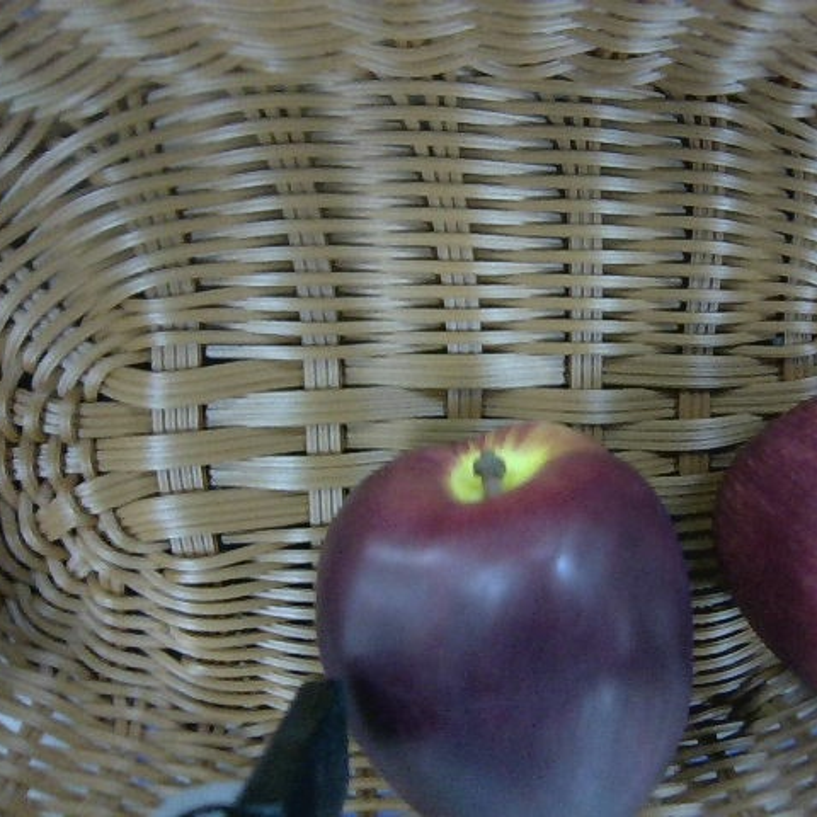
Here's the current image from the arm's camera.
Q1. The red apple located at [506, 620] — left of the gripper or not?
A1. Yes.

